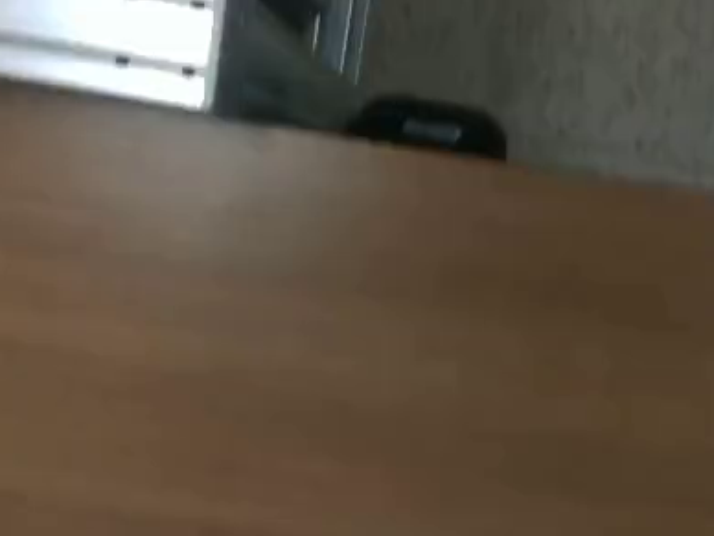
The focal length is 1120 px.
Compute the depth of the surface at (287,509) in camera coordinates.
The surface at (287,509) is at a depth of 57.5 cm.

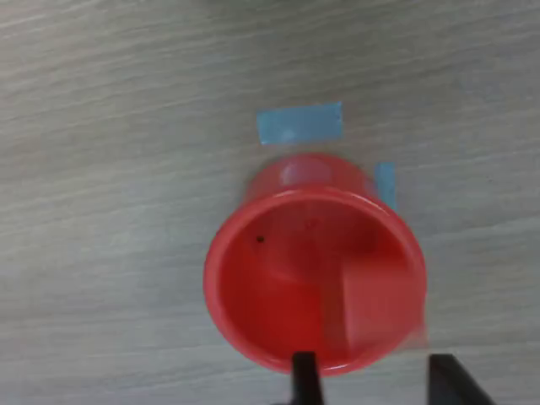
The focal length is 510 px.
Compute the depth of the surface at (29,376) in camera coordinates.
The surface at (29,376) is at a depth of 34.8 cm.

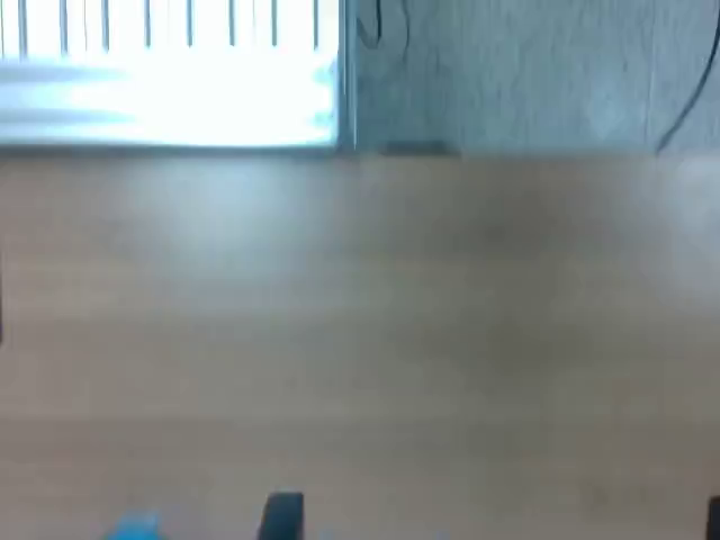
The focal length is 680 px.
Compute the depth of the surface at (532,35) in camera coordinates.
The surface at (532,35) is at a depth of 126.7 cm.

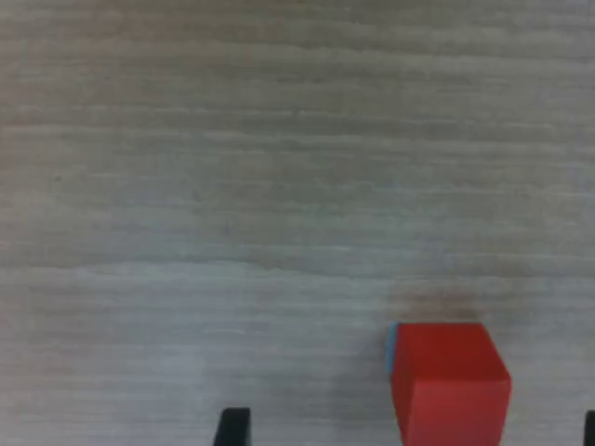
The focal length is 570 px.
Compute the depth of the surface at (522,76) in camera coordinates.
The surface at (522,76) is at a depth of 13.8 cm.

